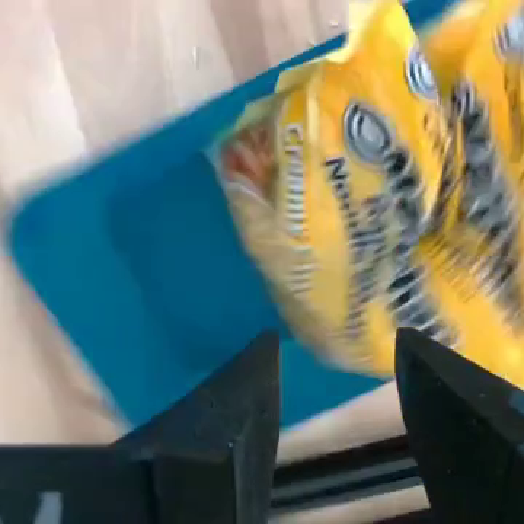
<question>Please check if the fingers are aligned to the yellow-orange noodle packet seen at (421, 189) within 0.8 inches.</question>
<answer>Nope</answer>
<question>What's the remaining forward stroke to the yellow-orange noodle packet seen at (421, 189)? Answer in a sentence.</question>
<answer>The forward offset of the yellow-orange noodle packet seen at (421, 189) from the gripper's fingertips along the tool axis is 0.047 meters.</answer>
